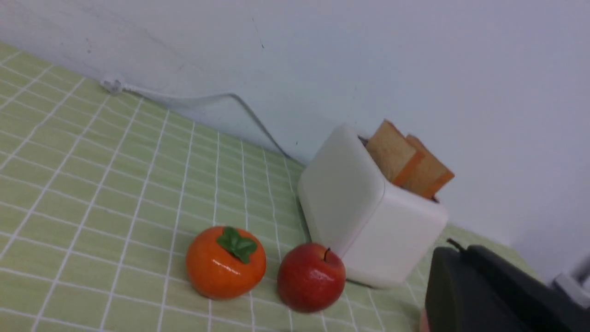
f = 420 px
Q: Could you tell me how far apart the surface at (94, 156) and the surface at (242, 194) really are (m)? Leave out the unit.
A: 0.210
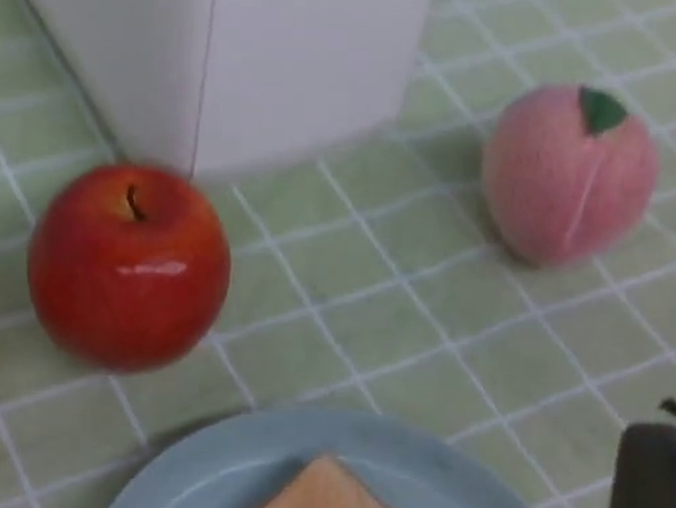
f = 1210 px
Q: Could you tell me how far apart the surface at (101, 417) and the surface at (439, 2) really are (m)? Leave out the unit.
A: 0.340
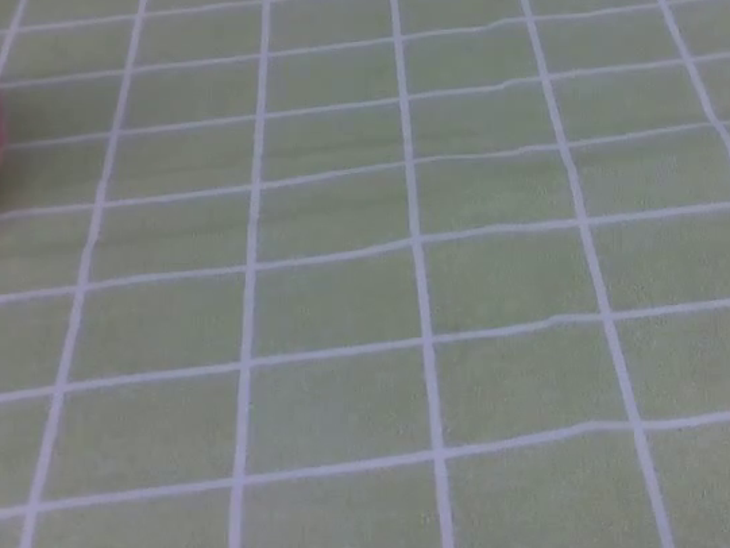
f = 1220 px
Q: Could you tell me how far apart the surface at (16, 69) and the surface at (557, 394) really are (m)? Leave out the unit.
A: 0.254
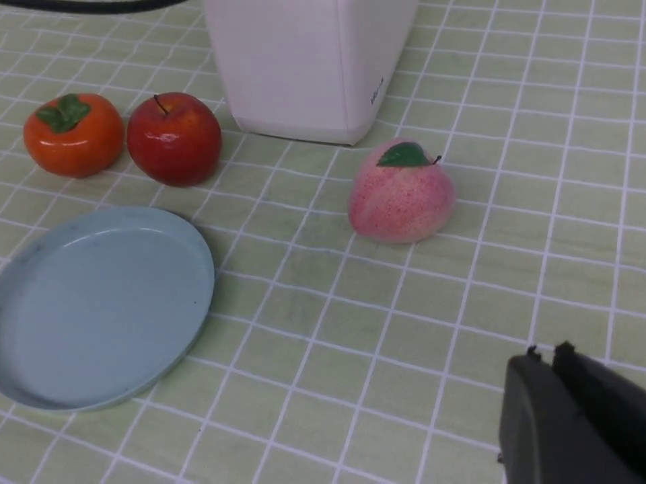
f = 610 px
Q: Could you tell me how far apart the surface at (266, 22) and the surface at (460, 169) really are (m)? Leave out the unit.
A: 0.200
